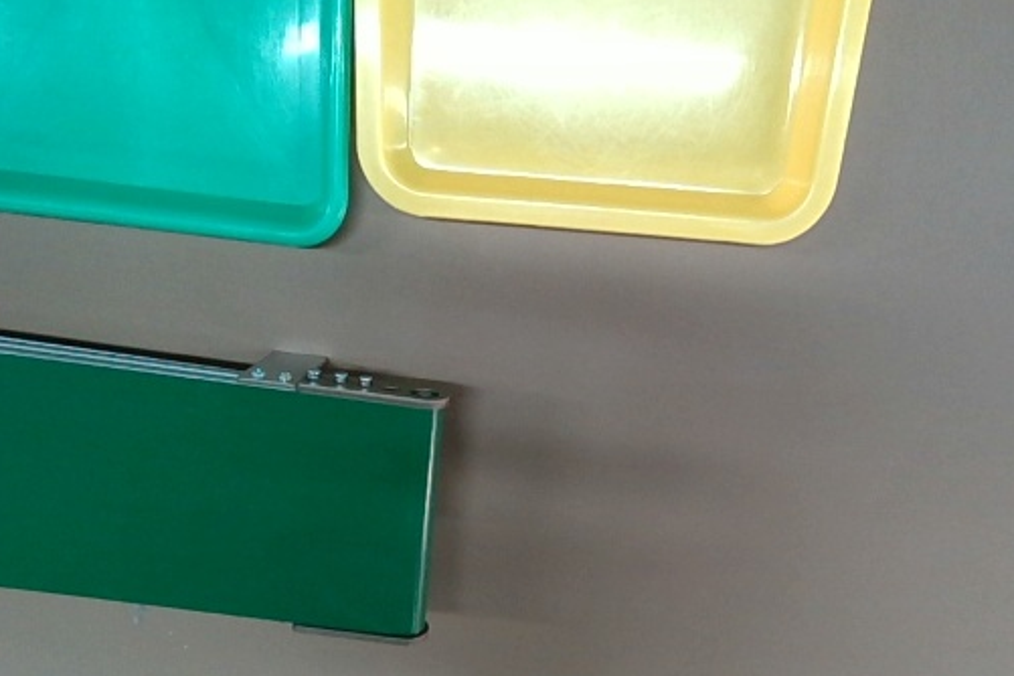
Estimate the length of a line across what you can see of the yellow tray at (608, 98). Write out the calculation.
Actual size ≈ 26.5 cm
Edge pixels: (357, 105), (851, 105)
Size in the image = 851 - 357 = 494 px
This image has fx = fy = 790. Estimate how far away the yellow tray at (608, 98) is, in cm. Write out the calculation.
Distance = focal length * actual size / size in the image = 790 * 26.5 / 494 = 42.4 cm
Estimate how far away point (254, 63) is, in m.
0.435
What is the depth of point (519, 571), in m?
0.549
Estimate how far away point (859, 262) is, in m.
0.473
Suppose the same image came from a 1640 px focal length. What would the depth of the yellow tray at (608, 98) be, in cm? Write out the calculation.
Distance = focal length * actual size / size in the image = 1640 * 26.5 / 494 = 88.0 cm
